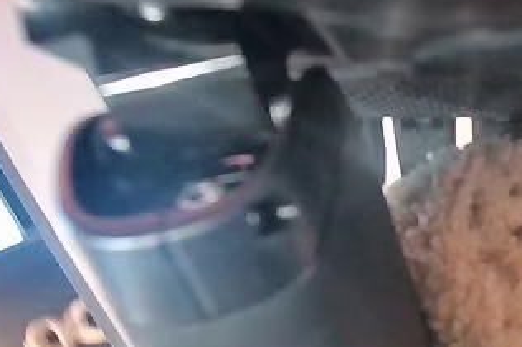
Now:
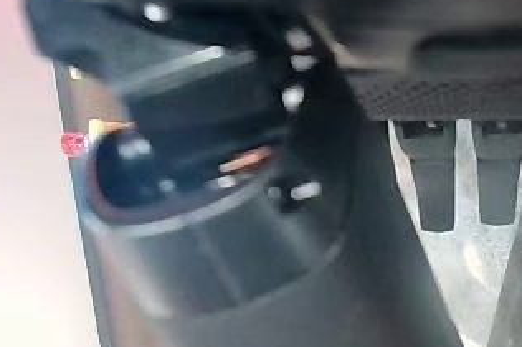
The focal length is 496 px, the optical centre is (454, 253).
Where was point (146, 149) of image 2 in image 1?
on the gripper
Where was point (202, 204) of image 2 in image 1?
moved
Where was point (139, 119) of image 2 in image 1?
on the gripper
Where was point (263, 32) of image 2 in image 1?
on the gripper
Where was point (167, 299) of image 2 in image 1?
on the gripper
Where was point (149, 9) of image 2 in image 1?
on the gripper
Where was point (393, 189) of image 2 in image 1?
on the gripper
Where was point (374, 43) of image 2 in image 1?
on the gripper
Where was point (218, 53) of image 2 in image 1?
moved
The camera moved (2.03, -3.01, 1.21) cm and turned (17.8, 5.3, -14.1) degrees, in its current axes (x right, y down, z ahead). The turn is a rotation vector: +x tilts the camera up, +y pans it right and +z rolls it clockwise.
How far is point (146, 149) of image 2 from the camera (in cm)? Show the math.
Same point in image 1: it moves with the camera, so can't triangulate
Estimated depth ≈ 6.7 cm
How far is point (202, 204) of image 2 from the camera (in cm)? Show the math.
Same point in image 1: it moved, so can't triangulate
Estimated depth ≈ 6.2 cm
